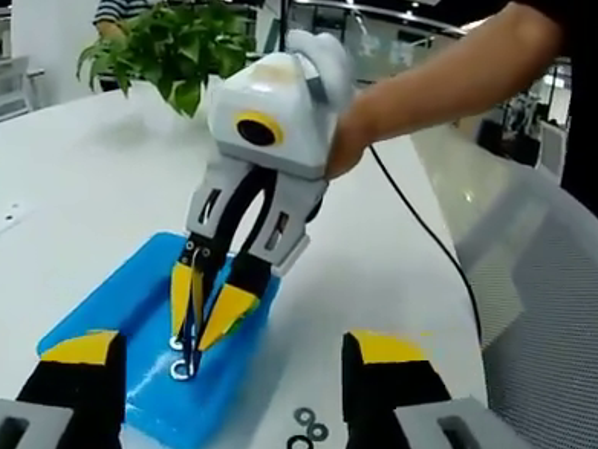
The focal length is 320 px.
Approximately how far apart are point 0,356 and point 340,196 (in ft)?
1.653

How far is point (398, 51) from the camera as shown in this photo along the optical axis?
5.345 m

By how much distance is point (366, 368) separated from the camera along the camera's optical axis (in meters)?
0.090

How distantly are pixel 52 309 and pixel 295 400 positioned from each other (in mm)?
227

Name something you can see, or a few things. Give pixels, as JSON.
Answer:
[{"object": "washer", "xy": [178, 370]}]

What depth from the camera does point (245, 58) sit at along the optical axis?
62.0 cm

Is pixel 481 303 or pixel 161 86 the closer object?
pixel 481 303

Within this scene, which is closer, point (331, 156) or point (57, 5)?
point (331, 156)

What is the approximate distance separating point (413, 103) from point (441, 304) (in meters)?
0.218

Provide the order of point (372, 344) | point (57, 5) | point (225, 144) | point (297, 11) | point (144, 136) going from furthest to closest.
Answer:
point (297, 11) > point (57, 5) > point (144, 136) > point (225, 144) > point (372, 344)

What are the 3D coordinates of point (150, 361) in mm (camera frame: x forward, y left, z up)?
(216, 109, -110)

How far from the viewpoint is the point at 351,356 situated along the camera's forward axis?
0.103m

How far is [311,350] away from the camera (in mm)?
264

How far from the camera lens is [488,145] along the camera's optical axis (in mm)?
4436

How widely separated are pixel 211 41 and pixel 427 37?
6.148 meters

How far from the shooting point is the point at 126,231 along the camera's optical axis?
34.9cm

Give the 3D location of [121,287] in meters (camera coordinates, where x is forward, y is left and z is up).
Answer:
(0.226, 0.138, -0.054)

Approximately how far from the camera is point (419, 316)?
31.6 cm
